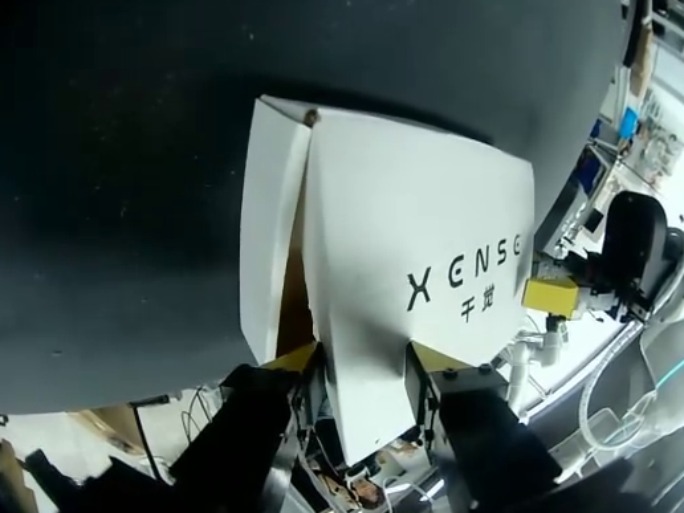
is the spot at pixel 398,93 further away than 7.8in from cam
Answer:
no
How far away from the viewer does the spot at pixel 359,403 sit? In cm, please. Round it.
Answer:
11cm.
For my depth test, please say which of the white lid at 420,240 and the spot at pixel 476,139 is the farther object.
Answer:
That would be the spot at pixel 476,139.
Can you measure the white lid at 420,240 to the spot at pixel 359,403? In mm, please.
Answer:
Looks like 74mm.
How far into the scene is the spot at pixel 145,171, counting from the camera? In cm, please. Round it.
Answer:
Roughly 8cm from the viewpoint.
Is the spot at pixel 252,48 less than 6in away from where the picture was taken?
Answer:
yes
